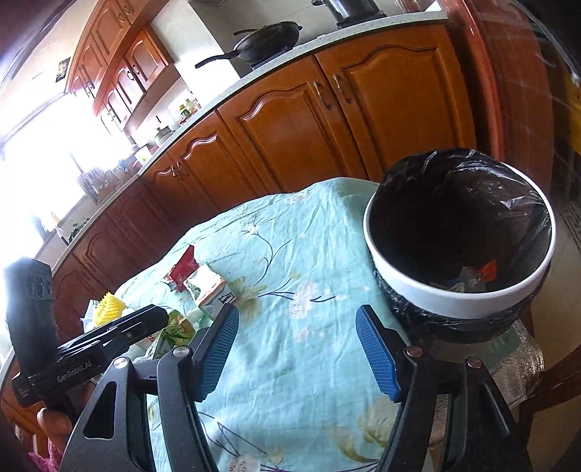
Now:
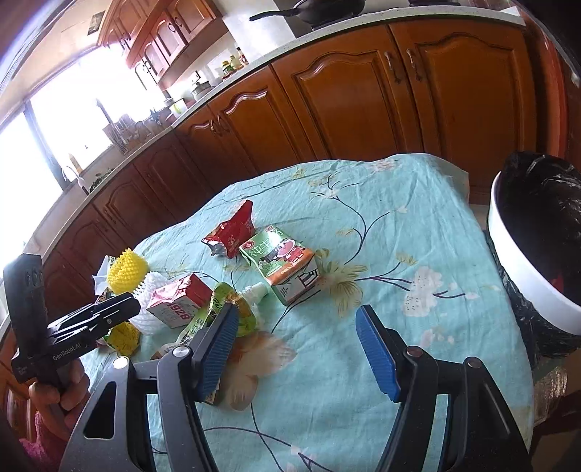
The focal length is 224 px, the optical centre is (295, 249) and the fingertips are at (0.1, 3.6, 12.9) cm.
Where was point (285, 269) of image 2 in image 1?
[207, 294]
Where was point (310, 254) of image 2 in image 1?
[223, 281]
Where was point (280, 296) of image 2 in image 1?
[208, 314]
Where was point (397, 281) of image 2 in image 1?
[285, 293]
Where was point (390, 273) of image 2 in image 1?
[281, 288]
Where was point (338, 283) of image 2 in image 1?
[247, 301]
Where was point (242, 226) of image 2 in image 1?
[187, 266]
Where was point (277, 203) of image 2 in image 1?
[217, 243]
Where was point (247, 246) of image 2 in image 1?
[188, 281]
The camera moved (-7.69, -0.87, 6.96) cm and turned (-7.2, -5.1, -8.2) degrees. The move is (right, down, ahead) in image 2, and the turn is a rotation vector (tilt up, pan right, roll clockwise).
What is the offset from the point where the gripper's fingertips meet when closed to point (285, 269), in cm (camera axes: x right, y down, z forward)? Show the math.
In image 1: (207, 294)
Lens distortion: too large to triangulate
Depth by eye ≈ 18.8 cm
Right of the camera = (x - centre x) · depth / focal length = (285 - 295) · 18.8 / 224 = -0.8 cm
Down from the camera = (y - centre y) · depth / focal length = (269 - 249) · 18.8 / 224 = 1.7 cm
Offset = (right, down, depth) - fingertips = (-0.8, 1.7, 18.8) - (0.1, 3.6, 12.9) = (-0.9, -1.9, 5.9) cm
If I closed now, would that point be between the fingertips? no
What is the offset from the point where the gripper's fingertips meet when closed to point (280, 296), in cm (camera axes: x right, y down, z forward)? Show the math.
In image 1: (208, 314)
Lens distortion: too large to triangulate
Depth by eye ≈ 19.0 cm
Right of the camera = (x - centre x) · depth / focal length = (280 - 295) · 19.0 / 224 = -1.3 cm
Down from the camera = (y - centre y) · depth / focal length = (296 - 249) · 19.0 / 224 = 4.0 cm
Offset = (right, down, depth) - fingertips = (-1.3, 4.0, 19.0) - (0.1, 3.6, 12.9) = (-1.4, 0.4, 6.1) cm
If I closed now, would that point be between the fingertips? no
